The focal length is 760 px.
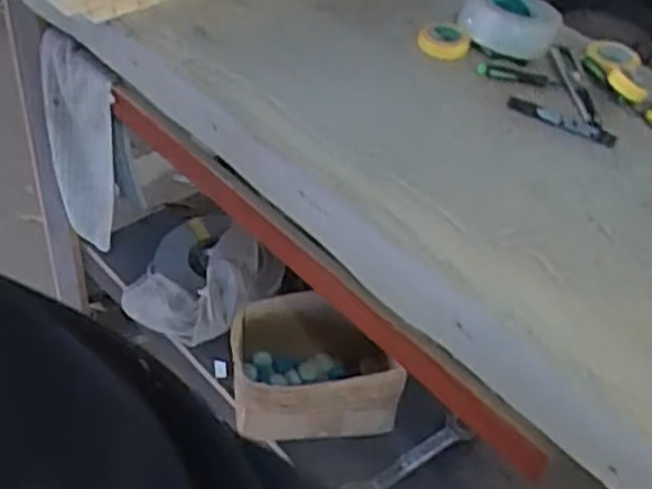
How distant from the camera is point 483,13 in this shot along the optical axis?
0.998 meters

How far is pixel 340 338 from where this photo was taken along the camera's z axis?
4.285 feet

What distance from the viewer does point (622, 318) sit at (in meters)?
0.697

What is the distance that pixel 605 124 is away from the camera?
34.67 inches

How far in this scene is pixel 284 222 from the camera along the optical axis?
891 mm

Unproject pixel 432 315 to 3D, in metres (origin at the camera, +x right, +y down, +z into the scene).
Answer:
(0.105, 0.070, 0.759)

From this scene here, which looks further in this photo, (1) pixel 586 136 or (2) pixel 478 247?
(1) pixel 586 136

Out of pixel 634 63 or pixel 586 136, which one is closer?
pixel 586 136

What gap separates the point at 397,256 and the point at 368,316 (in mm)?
108

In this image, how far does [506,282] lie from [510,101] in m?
0.279

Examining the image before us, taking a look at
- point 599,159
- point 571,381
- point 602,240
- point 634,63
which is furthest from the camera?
point 634,63

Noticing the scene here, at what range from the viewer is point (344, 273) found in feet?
2.800

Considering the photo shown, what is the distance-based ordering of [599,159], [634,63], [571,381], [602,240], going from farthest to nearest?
[634,63] > [599,159] > [602,240] > [571,381]

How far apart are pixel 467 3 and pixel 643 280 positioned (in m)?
0.445

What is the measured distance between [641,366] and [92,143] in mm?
943

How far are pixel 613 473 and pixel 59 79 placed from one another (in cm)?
95.5

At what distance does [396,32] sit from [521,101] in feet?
0.577

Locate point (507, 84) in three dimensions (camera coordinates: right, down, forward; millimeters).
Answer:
(219, -193, 927)

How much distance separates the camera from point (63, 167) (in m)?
1.395

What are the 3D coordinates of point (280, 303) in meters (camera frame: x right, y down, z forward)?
(-0.074, 0.097, 1.254)

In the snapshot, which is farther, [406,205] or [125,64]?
[125,64]

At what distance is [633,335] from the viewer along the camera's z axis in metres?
0.683

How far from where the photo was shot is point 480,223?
768 millimetres
